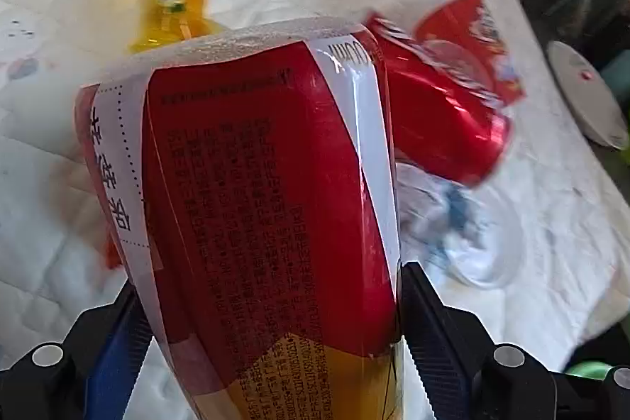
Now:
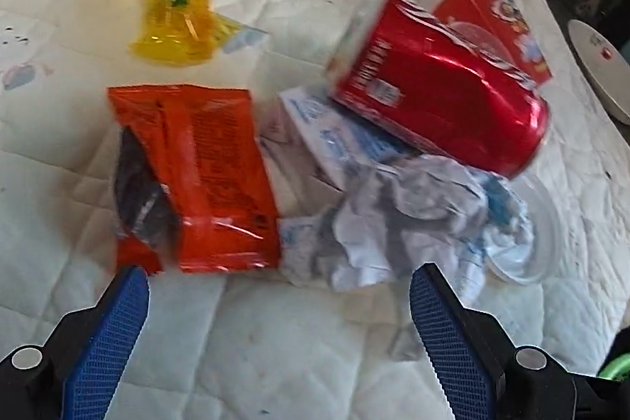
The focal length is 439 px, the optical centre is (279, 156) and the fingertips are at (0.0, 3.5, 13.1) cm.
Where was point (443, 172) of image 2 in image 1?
[408, 178]
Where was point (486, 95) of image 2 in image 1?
[450, 111]
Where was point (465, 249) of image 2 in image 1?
[426, 250]
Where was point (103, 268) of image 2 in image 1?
[96, 251]
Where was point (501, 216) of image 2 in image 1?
[461, 222]
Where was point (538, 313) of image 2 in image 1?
[498, 317]
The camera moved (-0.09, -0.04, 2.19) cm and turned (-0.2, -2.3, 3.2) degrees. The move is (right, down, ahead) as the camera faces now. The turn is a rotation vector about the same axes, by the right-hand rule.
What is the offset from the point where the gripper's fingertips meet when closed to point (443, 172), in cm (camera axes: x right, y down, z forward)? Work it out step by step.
Match in image 1: (408, 178)
Lens distortion: too large to triangulate
Estimated depth ≈ 18.6 cm
Right of the camera ≈ 7.3 cm
Down from the camera ≈ 0.7 cm
From the fingertips = (right, down, depth) − fingertips = (7.3, 0.7, 18.6) − (0.0, 3.5, 13.1) = (7.3, -2.8, 5.5) cm
Between the fingers? no
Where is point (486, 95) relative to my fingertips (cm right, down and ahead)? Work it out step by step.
Match in image 1: (450, 111)
Lens distortion: too large to triangulate
Estimated depth ≈ 18.4 cm
Right of the camera ≈ 9.5 cm
Down from the camera ≈ -2.8 cm
From the fingertips = (right, down, depth) − fingertips = (9.5, -2.8, 18.4) − (0.0, 3.5, 13.1) = (9.5, -6.3, 5.3) cm
Between the fingers? no
